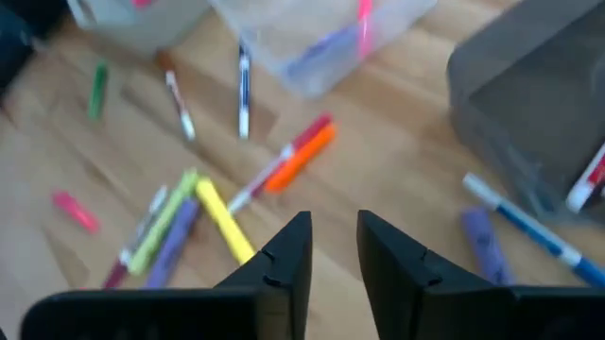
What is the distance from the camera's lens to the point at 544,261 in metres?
0.220

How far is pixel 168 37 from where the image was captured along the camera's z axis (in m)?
0.383

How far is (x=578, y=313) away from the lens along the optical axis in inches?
1.39

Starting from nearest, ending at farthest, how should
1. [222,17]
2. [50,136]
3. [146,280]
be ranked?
[146,280], [222,17], [50,136]

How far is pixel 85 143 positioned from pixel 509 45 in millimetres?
490

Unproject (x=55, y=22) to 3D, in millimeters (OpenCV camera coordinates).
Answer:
(-397, -233, 478)

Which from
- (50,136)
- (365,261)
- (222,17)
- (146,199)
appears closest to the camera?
(365,261)

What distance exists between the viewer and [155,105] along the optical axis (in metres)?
0.377

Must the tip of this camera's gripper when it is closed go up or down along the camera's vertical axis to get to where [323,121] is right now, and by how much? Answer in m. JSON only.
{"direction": "up", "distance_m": 0.065}

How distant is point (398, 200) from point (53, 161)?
453 mm

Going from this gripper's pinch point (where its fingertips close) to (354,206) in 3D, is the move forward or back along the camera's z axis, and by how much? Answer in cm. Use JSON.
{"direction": "forward", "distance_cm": 16.5}

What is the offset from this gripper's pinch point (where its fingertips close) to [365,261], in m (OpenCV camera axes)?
(0.007, 0.009, -0.016)

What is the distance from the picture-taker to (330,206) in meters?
0.281

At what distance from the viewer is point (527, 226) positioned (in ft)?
0.730

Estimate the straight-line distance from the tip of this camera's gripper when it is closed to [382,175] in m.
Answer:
0.173

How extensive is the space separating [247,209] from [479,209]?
0.674 ft

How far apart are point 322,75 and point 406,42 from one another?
0.086 m

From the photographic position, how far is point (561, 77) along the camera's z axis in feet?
0.790

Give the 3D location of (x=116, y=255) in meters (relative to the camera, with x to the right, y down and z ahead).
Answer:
(-0.217, 0.097, 0.346)

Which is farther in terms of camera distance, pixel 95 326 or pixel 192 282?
pixel 192 282

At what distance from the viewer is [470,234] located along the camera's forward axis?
0.761 ft

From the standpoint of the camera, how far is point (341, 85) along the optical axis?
0.303 metres

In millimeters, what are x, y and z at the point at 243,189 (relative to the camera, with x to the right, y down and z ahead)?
(-65, 19, 312)

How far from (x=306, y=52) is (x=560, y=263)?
0.284m

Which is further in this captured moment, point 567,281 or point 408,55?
point 408,55

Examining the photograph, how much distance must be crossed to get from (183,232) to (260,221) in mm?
82

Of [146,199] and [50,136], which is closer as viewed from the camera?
[146,199]
